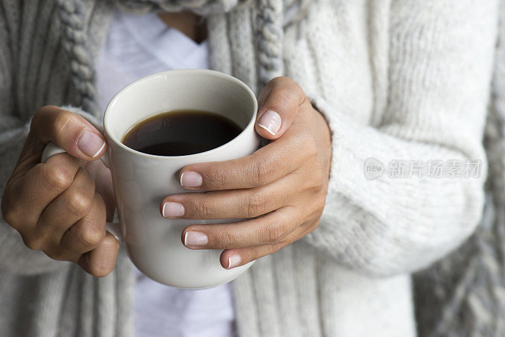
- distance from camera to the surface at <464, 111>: 19.4 inches
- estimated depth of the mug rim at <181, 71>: 15.2 inches
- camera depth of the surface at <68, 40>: 17.4 inches
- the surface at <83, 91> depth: 17.8 inches
